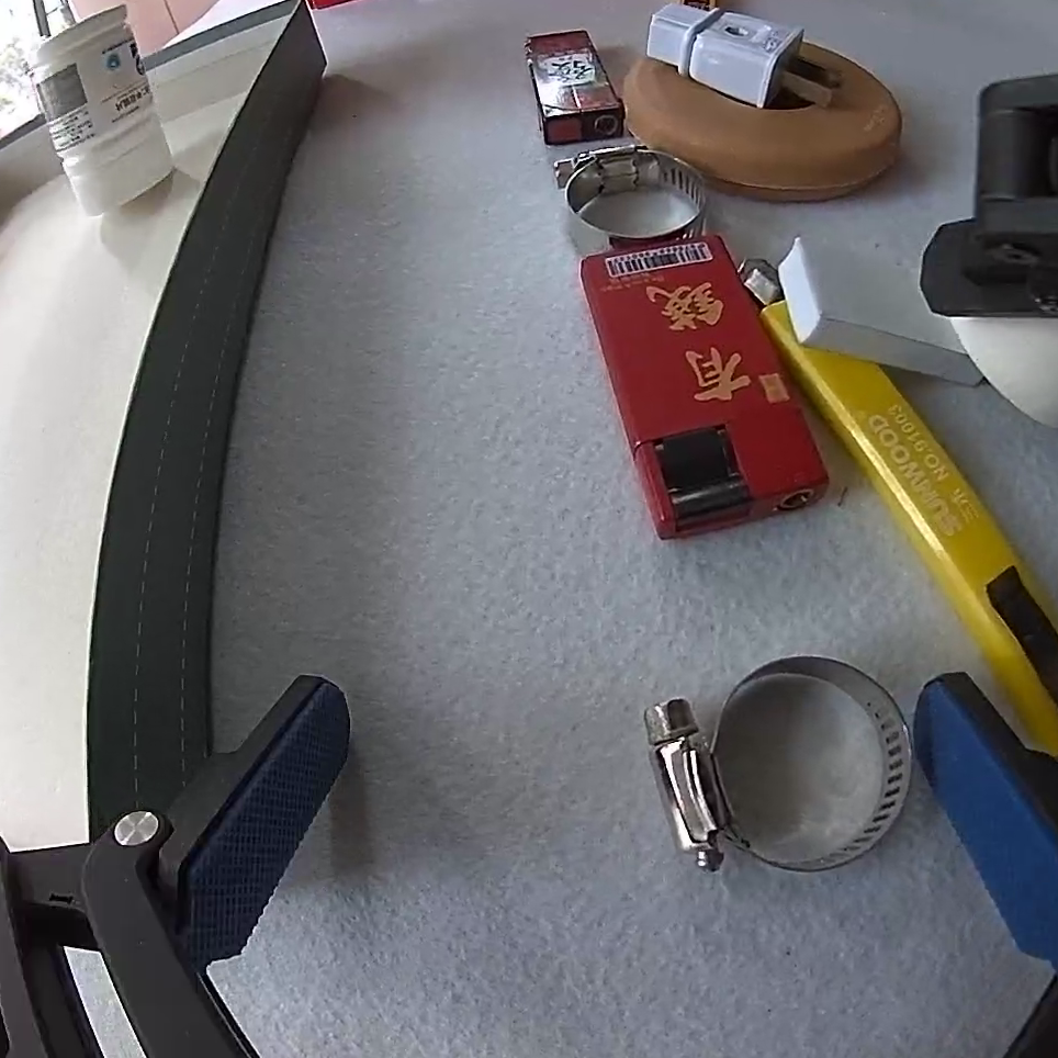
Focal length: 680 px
- In image terms, which way, right or left, should the gripper shift to go from the wooden disc over to the white jar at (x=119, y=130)?
= left
- In this photo, which way should my eyes move to go from the white jar to the wooden disc, left or right?
= right
